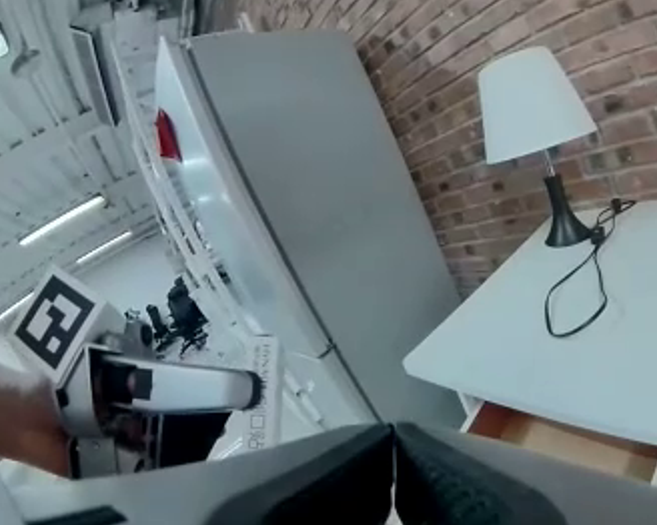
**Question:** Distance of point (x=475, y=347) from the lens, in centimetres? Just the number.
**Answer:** 35.4

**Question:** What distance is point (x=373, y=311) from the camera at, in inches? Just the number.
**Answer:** 32.3

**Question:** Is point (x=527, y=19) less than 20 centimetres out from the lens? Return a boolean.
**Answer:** false

